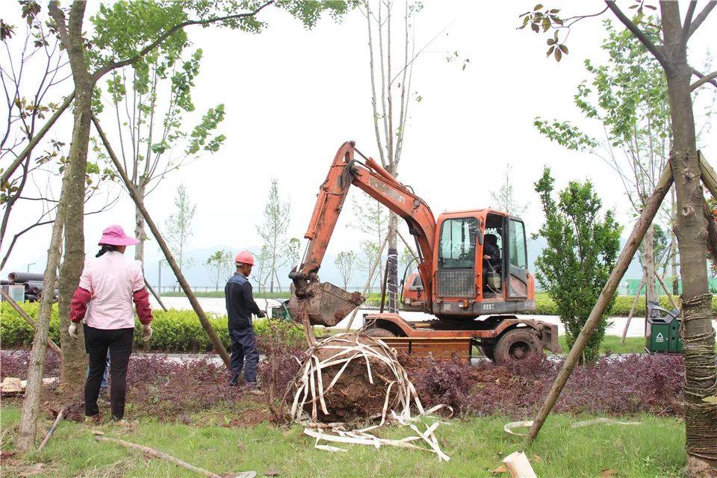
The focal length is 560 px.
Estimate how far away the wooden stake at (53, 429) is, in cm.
493.8
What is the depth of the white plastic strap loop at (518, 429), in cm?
491.0
